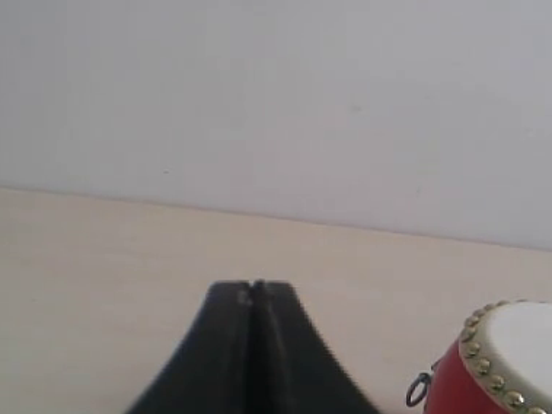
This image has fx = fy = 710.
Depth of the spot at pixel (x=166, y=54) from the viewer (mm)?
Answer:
roughly 626 mm
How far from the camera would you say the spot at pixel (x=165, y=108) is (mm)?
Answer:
roughly 650 mm
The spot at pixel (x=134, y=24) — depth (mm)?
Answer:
roughly 611 mm
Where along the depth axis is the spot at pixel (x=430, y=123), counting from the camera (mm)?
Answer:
roughly 676 mm
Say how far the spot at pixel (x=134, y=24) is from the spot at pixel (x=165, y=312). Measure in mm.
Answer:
roughly 252 mm
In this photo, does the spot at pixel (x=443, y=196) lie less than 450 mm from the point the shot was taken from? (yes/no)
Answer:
no
